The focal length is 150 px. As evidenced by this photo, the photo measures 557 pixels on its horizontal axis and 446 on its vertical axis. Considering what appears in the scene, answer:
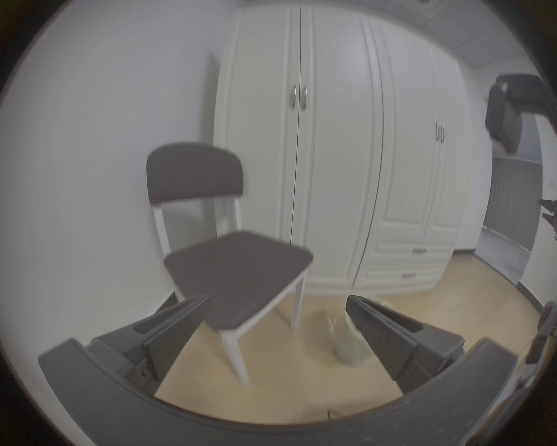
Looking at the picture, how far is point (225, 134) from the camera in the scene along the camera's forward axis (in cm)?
60.8

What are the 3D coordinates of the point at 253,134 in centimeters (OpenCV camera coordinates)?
(-10.9, -39.6, 60.0)

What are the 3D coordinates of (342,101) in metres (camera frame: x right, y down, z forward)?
(0.282, -0.542, 0.516)

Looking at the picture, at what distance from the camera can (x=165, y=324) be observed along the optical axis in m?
0.049

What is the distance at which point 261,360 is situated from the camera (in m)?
0.476

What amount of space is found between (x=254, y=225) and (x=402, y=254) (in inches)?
33.78

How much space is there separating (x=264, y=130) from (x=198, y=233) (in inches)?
28.49

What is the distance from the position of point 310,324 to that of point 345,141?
88.0cm

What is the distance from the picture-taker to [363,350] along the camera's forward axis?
0.350m

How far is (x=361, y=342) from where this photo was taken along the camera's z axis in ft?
1.179

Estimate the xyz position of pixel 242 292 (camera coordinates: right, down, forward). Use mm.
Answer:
(-80, 153, 311)

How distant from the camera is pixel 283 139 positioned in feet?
1.961

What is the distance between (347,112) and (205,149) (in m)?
0.616

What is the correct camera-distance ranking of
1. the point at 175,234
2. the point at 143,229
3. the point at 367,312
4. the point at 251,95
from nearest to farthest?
1. the point at 367,312
2. the point at 143,229
3. the point at 251,95
4. the point at 175,234

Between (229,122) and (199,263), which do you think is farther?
(229,122)

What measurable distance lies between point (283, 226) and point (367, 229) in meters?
0.426

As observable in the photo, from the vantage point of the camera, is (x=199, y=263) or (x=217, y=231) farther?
(x=217, y=231)

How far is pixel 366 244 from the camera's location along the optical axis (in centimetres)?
71.7

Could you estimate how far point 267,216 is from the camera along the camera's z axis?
0.716 meters

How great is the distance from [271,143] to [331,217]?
1.419 feet

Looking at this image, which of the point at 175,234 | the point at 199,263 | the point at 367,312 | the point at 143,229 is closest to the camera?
the point at 367,312

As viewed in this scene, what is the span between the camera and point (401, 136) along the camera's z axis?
0.528 metres
